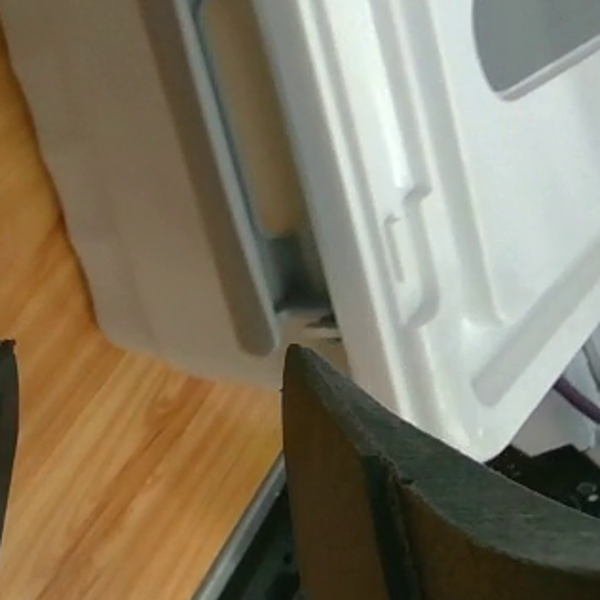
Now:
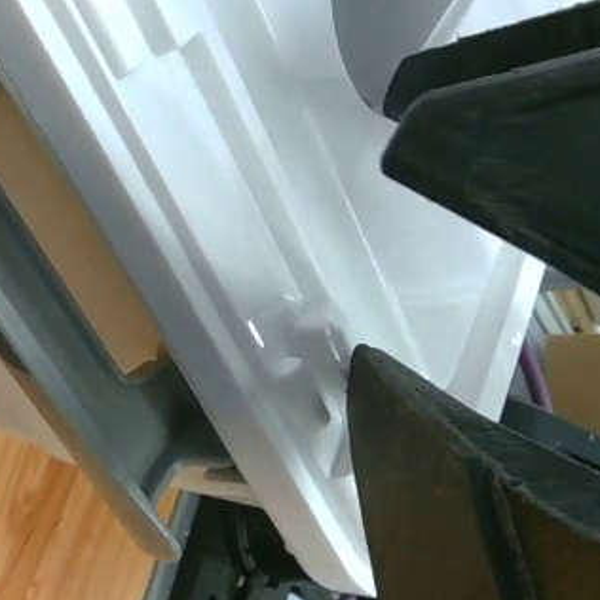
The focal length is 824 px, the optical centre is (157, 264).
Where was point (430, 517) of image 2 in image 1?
on the gripper
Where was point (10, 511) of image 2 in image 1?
[146, 405]
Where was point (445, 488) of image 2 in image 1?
on the gripper
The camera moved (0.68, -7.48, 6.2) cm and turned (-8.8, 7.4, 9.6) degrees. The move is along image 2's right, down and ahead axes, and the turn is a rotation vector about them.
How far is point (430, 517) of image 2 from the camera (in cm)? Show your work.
Match in image 1: it moves with the camera, so can't triangulate
Estimated depth ≈ 10.3 cm
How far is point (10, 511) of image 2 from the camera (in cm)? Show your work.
Match in image 1: (146, 405)
Lens distortion: small
With the camera's turn undone = (146, 405) rotated by (8.8, -7.4, -9.6) degrees = (53, 287)
Parallax in y = 287 - 511 = -224 px
Pixels from centre = 287 - 264 = 23 px
Depth = (focal length · move down - pixels from centre · move ahead) / parallax = (824 · (-7.48) - 23 · 6.2) / (-224) = (-6163.52 - 142.6) / (-224) = -6306.12 / (-224) = 28.2 cm
